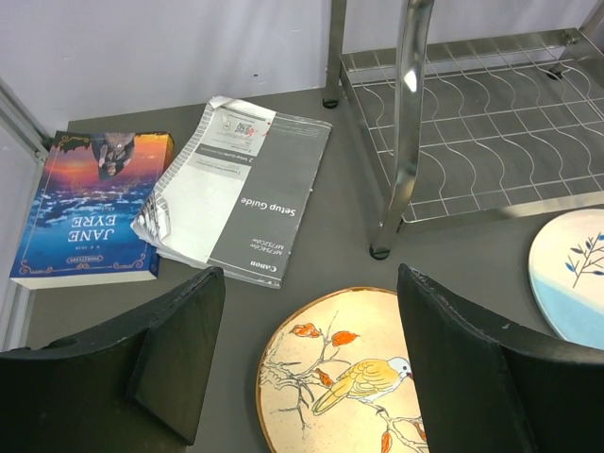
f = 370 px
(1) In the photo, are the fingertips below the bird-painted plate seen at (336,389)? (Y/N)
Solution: N.
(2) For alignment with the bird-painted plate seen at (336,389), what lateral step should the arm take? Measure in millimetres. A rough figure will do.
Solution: Best guess: 27 mm to the right.
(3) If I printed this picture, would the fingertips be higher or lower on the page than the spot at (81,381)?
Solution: The fingertips are higher in the picture.
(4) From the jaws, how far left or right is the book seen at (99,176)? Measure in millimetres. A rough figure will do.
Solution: It's 267 mm to the left.
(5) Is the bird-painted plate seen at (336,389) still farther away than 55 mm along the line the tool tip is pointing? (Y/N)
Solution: N
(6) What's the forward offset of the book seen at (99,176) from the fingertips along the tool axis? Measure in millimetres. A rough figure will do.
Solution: Around 264 mm to go.
